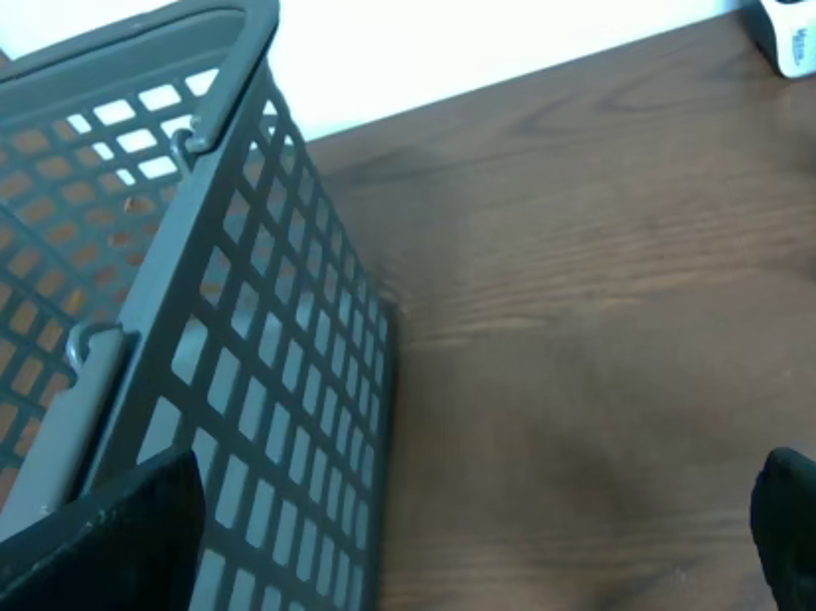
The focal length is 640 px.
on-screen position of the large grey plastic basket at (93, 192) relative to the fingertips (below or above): Above.
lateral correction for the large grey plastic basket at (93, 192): Left.
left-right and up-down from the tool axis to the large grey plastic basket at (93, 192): 11 in left, 3 in down.
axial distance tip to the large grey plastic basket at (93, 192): 14 in.
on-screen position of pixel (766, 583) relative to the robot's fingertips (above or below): Below.
